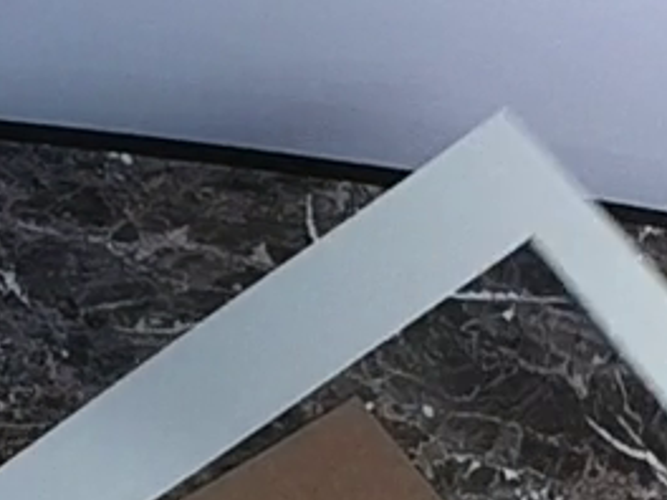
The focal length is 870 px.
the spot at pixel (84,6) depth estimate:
0.514 m.
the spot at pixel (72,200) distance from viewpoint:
0.536 m.
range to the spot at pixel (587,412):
0.519 m.
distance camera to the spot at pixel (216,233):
0.544 m.
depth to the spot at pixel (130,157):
0.568 m.
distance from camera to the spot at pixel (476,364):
0.524 m.
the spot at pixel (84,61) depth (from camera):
0.549 m.
